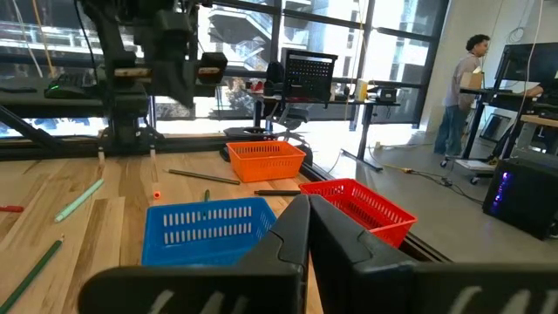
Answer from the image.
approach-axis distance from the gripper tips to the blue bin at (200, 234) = 218 millimeters
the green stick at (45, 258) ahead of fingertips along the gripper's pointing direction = 163 millimeters
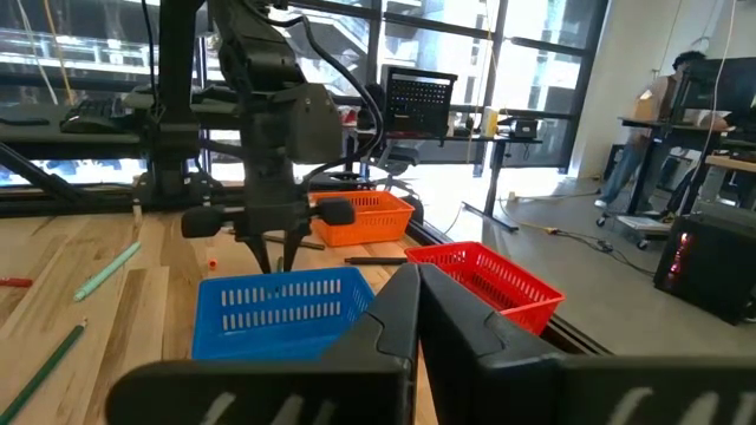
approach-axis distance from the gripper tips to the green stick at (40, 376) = 134 millimeters
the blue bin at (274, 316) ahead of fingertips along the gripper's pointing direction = 219 millimeters
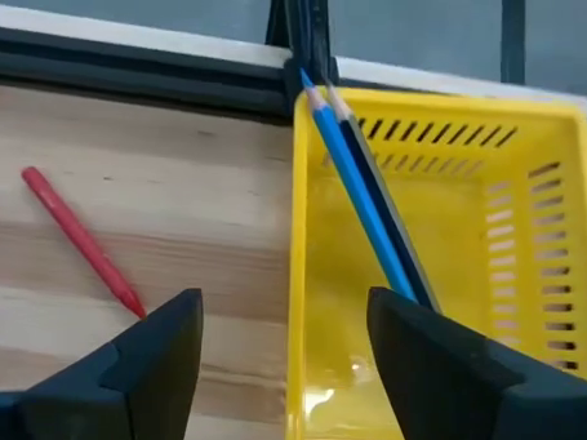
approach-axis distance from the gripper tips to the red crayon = 87 millimeters
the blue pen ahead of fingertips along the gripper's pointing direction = 54 millimeters
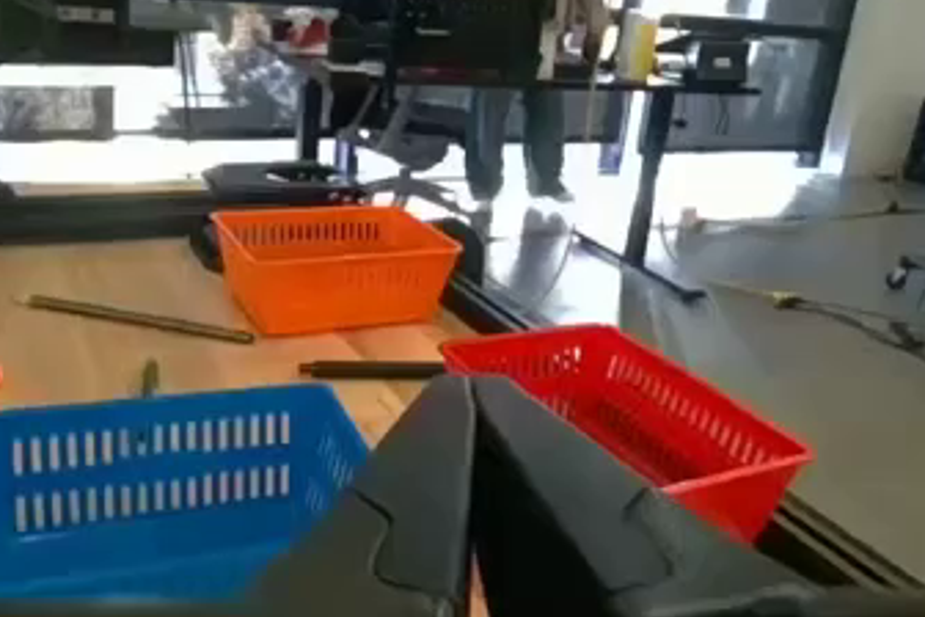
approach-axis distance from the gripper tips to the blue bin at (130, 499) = 218 millimeters
